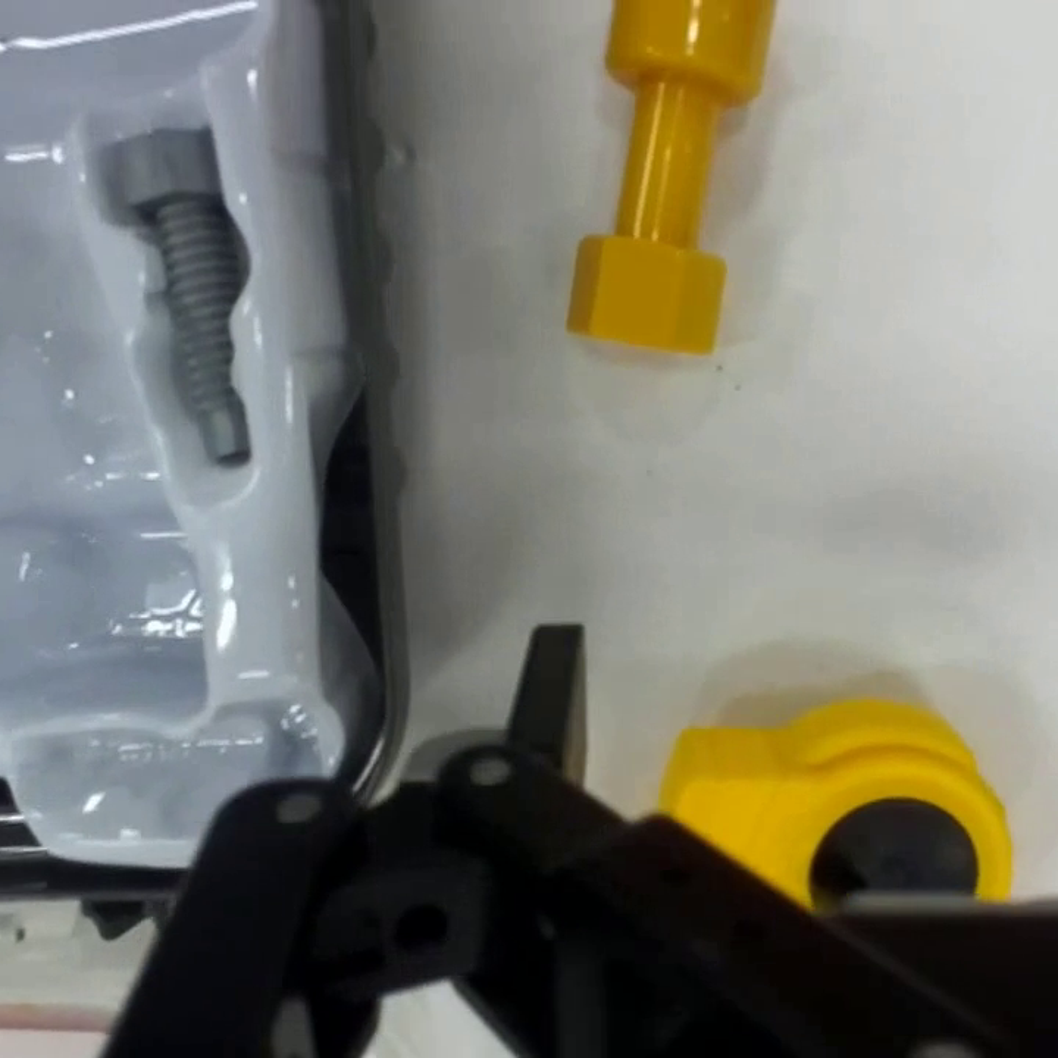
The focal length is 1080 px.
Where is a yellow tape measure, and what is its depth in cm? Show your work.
Location: (789, 798)
Edge pixels: (658, 810), (998, 796)
Apparent size = √((998 - 658)² + (810 - 796)²) = 340 px
Actual size ≈ 6.0 cm
Depth = focal length · actual size / apparent size = 1080 · 6.0 / 340 = 19.1 cm
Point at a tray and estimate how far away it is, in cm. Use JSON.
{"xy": [58, 425], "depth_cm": 20.9}
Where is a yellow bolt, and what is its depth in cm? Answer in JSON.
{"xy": [667, 175], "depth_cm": 19.1}
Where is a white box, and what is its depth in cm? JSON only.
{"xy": [947, 425], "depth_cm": 21.3}
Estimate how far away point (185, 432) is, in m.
0.176
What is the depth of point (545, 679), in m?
0.136
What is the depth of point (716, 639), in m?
0.222
